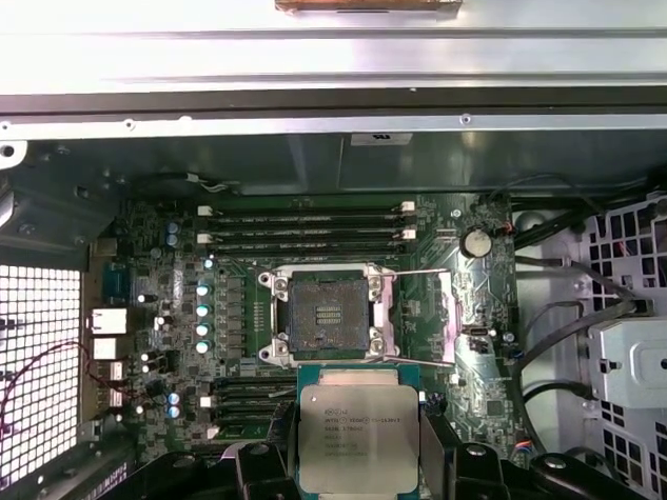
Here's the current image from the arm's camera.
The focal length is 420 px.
Q: What's the camera's distance to the cpu located at 358,440 in metres? Use a full sentence.
A: In camera coordinates, the cpu located at 358,440 has a depth of 0.149 m.
Q: Judge whether point 130,31 lies more than 0.26 m away from the camera. (yes/no)
A: yes
Q: From where the camera stands, is point 659,326 or the open socket located at 327,318 closer? Use a full sentence.
A: Weighing point 659,326 against the open socket located at 327,318 for camera distance, the nearer is point 659,326.
Q: Tell me the distance from the viewpoint to point 298,342. Measure in metres. Use a full sentence.
A: Relative to the camera, point 298,342 sits at a depth of 0.307 m.
Q: For this photo, is point 596,403 or point 663,276 closer to the camera? Use a full sentence.
A: Measured from the camera, the closer of point 596,403 and point 663,276 is point 663,276.
Q: What's the camera's distance to point 53,438 in metres? Use a full sentence.
A: Relative to the camera, point 53,438 sits at a depth of 0.242 m.
Q: Distance, the open socket located at 327,318 to the cpu located at 358,440 in metres? Use a full sentence.
A: Between the open socket located at 327,318 and the cpu located at 358,440, the distance is 0.162 m.
Q: I'd like to know the distance between point 298,342 and point 53,438. Measure in metres. Use a full sentence.
A: A straight line from point 298,342 to point 53,438 would be 0.160 m long.
